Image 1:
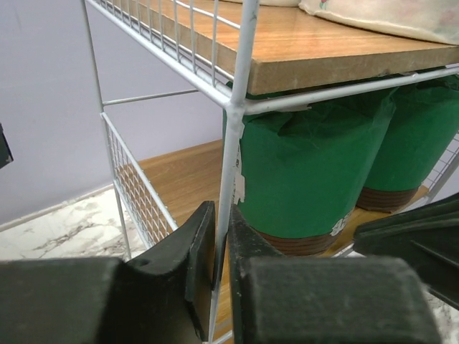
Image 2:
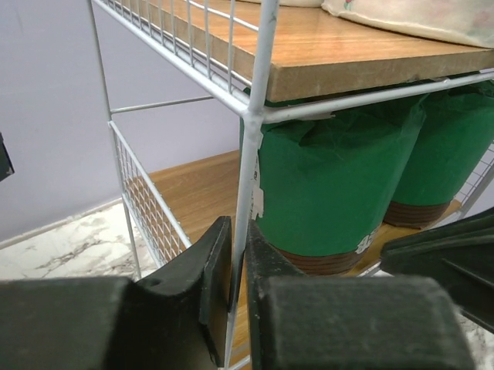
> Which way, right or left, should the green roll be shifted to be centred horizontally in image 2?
left
